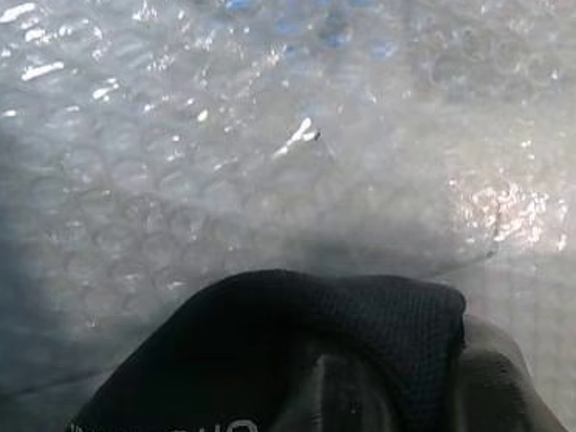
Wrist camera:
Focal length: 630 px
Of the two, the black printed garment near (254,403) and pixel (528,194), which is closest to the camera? the black printed garment near (254,403)
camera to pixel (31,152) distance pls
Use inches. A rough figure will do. 6 inches
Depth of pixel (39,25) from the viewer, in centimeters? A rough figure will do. 14 centimeters
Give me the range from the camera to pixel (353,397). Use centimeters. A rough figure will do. 6 centimeters
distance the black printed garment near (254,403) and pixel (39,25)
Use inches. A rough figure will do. 4 inches
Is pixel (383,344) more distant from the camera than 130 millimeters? nope
